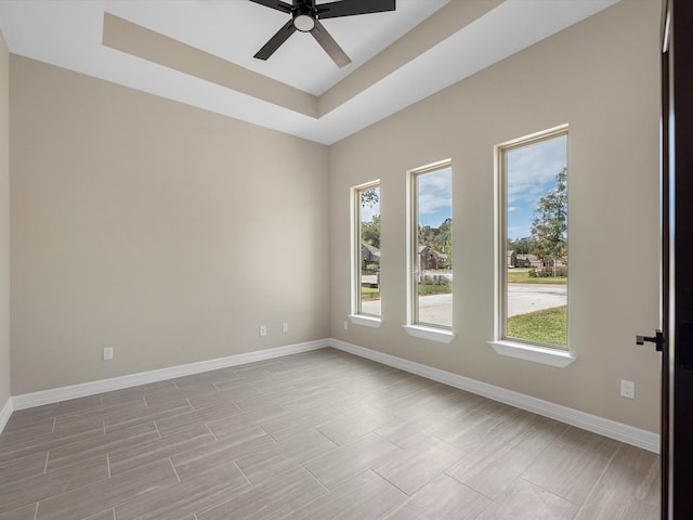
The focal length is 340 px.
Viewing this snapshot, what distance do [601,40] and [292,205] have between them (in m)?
3.63

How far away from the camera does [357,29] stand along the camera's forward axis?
305cm

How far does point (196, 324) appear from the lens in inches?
155

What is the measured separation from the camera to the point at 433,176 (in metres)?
3.88

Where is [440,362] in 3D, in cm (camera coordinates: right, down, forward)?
(100, 109, 358)

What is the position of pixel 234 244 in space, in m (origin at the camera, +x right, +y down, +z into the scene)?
(-1.42, -0.20, 4.25)

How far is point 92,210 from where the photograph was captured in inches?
130

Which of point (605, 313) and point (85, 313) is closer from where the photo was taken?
point (605, 313)

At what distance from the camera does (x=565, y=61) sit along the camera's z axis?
266 centimetres

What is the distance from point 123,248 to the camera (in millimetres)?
3486

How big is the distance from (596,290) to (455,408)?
1463mm

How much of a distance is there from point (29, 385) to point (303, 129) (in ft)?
13.2

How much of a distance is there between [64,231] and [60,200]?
29 cm

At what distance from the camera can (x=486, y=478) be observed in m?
1.99

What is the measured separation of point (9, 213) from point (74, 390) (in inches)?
66.9

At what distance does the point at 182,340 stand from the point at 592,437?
13.0ft

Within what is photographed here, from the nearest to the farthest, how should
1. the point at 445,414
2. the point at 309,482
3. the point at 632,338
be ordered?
1. the point at 309,482
2. the point at 632,338
3. the point at 445,414

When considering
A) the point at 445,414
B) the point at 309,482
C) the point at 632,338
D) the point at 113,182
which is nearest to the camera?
the point at 309,482

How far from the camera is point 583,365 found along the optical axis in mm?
2561

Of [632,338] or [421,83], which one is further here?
[421,83]

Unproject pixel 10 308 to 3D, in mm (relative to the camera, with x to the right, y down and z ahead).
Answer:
(-2926, 419, 2916)

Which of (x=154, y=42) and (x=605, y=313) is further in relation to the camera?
(x=154, y=42)

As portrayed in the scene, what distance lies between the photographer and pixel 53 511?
1752 mm
